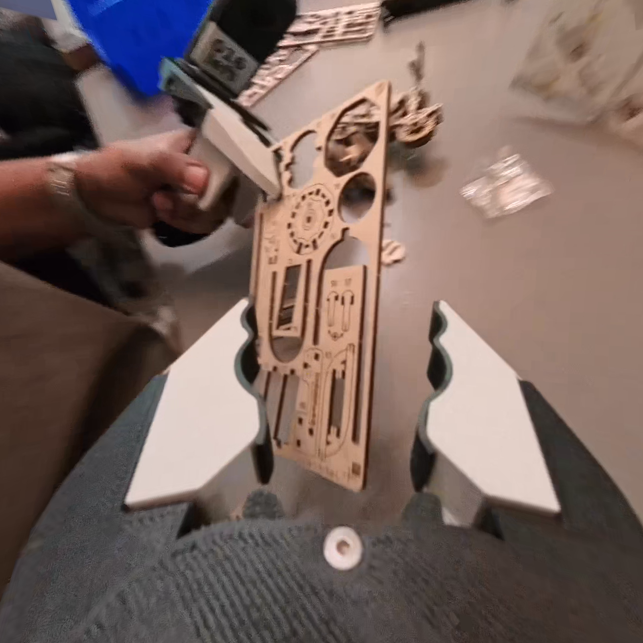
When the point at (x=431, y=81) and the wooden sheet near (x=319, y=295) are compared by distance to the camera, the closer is the wooden sheet near (x=319, y=295).
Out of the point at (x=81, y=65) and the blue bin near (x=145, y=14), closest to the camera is the blue bin near (x=145, y=14).
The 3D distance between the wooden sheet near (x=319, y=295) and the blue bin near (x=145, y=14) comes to 21.1 inches.
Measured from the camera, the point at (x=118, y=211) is 10.9 inches away.
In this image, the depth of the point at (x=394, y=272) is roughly 10.5 inches.
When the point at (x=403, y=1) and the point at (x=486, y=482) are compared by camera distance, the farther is the point at (x=403, y=1).
